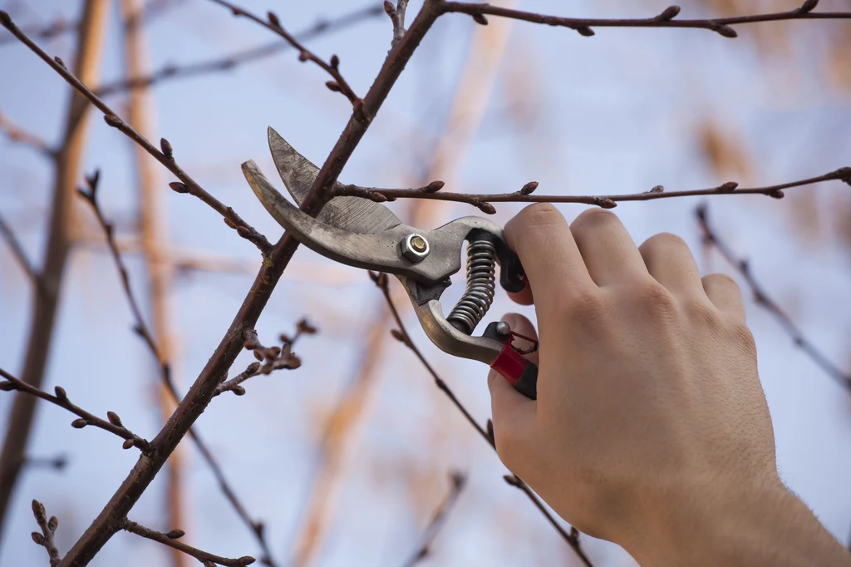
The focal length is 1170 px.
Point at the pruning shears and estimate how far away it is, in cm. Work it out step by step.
Location: (409, 260)
Edge pixels: (250, 161), (536, 367)
Size in pixels = √((536 - 250)² + (367 - 161)²) = 352 px
Actual size ≈ 13.2 cm
Distance from the camera = focal length · actual size / size in pixels = 1170 · 13.2 / 352 = 43.9 cm
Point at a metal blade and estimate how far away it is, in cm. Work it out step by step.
Location: (339, 205)
Edge pixels: (269, 147), (381, 231)
Size in pixels = √((381 - 269)² + (231 - 147)²) = 140 px
Actual size ≈ 5.1 cm
Distance from the camera = focal length · actual size / size in pixels = 1170 · 5.1 / 140 = 42.6 cm
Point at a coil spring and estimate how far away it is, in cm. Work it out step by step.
Location: (475, 287)
Edge pixels: (464, 332), (487, 240)
Size in pixels = √((487 - 464)² + (332 - 240)²) = 95 px
Actual size ≈ 3.6 cm
Distance from the camera = focal length · actual size / size in pixels = 1170 · 3.6 / 95 = 44.3 cm
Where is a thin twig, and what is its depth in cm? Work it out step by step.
Location: (469, 418)
Edge pixels: (372, 273), (589, 566)
Size in pixels = √((589 - 372)² + (566 - 273)²) = 365 px
Actual size ≈ 14.4 cm
Distance from the camera = focal length · actual size / size in pixels = 1170 · 14.4 / 365 = 46.2 cm
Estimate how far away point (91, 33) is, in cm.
56.1
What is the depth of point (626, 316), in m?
0.40
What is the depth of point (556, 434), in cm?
38.6
